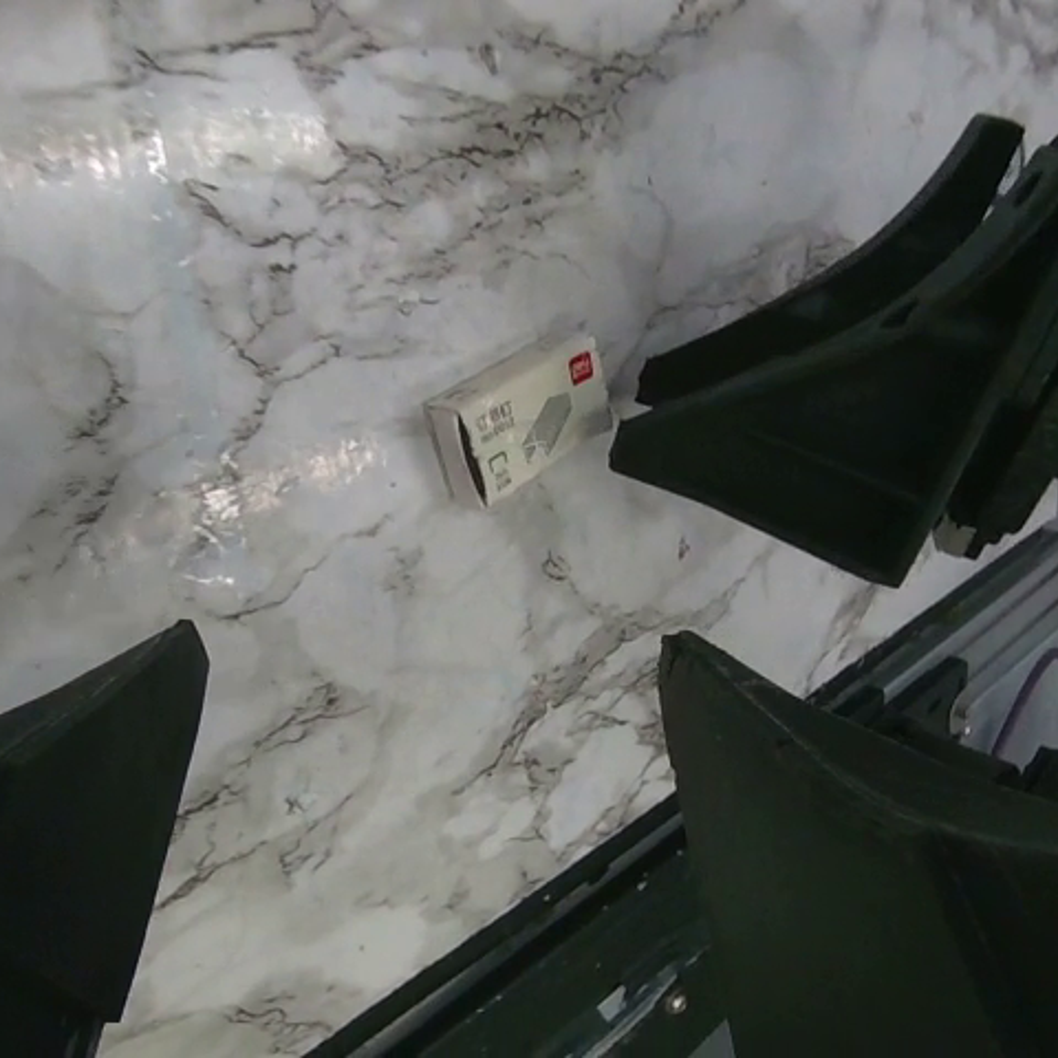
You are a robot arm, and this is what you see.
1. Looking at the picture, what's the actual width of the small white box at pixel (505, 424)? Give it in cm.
approx. 3.2 cm
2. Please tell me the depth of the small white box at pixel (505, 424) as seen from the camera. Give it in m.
approx. 0.239 m
